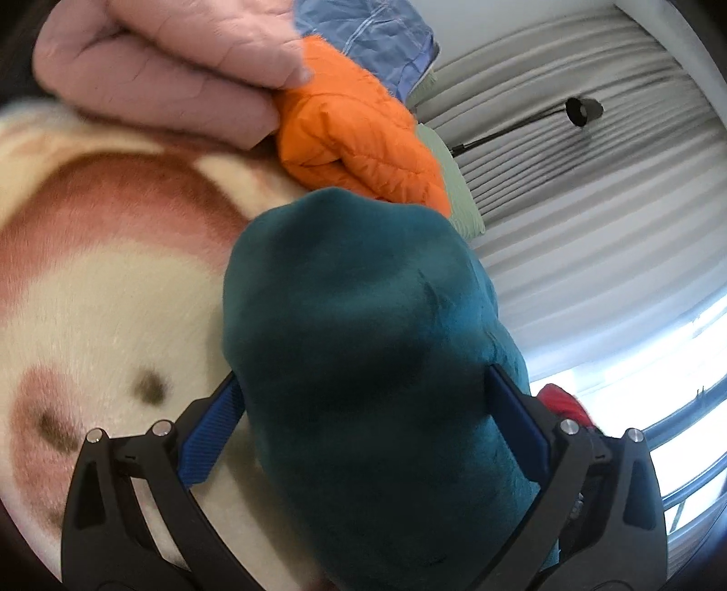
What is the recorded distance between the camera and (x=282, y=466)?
92mm

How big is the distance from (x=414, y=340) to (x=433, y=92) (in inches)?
61.97

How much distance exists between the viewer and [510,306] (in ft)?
3.580

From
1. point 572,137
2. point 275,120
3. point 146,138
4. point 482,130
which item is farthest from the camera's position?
point 482,130

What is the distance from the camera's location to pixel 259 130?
0.578 feet

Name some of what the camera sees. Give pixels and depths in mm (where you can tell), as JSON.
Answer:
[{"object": "pink quilted garment", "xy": [173, 68]}, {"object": "fluffy blanket", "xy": [114, 282]}, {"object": "black lamp", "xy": [582, 112]}, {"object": "bright window", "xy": [682, 387]}, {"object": "thick teal fleece garment", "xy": [355, 296], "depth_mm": 97}, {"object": "orange puffer jacket", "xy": [355, 132], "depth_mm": 197}]

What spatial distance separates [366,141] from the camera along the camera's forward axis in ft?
0.678

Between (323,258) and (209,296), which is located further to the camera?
(209,296)

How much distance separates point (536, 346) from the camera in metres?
1.015

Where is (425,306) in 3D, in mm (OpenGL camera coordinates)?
(22, -5, -98)

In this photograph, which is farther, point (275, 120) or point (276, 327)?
point (275, 120)

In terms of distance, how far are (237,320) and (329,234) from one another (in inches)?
1.89

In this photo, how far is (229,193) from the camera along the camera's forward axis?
16.0 centimetres

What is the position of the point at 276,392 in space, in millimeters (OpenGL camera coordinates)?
(-31, -37, -93)

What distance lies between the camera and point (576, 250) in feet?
3.045

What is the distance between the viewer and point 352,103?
18.3 centimetres

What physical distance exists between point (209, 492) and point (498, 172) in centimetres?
130.1

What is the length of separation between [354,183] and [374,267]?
158 millimetres
